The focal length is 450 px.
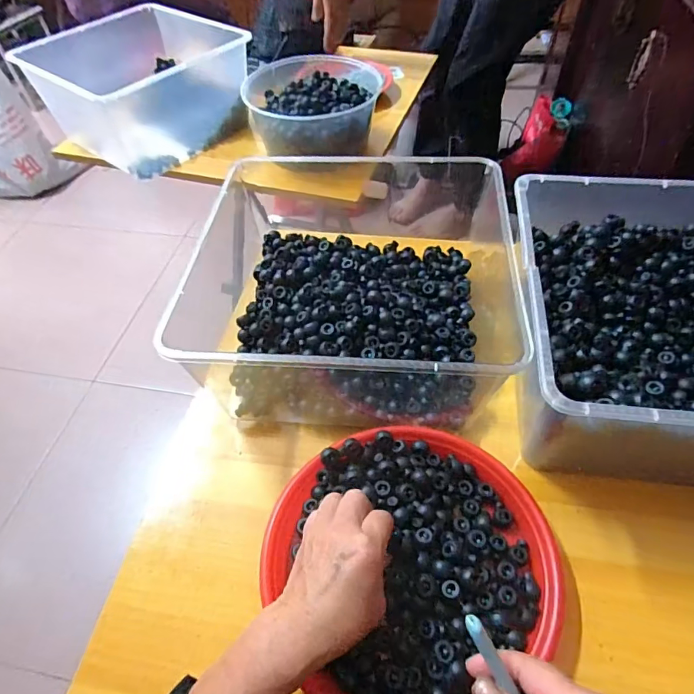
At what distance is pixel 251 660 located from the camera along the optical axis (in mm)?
270

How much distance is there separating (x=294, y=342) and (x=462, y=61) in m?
0.931

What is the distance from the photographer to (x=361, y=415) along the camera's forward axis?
17.72 inches

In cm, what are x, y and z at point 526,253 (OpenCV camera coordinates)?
(16.2, -8.2, 41.8)

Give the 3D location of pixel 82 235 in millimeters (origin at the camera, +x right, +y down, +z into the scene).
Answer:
(-897, -370, 1579)

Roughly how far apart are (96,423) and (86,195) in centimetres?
128.3

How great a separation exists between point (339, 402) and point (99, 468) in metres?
0.903

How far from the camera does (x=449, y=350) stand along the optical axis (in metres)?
0.481

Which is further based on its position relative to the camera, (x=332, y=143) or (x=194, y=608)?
(x=332, y=143)

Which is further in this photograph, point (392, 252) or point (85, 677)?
point (392, 252)

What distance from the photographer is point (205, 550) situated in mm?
404

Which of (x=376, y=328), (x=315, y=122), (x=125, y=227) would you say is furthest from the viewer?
(x=125, y=227)

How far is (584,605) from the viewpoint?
1.170ft

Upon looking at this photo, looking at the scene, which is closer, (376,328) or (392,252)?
(376,328)

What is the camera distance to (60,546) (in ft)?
3.241

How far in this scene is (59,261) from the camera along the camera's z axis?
153.5 centimetres

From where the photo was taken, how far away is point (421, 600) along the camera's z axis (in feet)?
1.127

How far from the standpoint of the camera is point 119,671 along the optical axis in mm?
348

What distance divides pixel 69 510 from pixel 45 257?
91.8 centimetres

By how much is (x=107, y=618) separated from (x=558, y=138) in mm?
1566

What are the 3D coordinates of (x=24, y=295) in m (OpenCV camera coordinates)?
(-1.025, -0.158, 1.464)

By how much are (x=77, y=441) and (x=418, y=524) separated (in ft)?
3.237

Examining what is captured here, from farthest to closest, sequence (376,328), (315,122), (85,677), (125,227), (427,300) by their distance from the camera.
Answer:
(125,227) → (315,122) → (427,300) → (376,328) → (85,677)
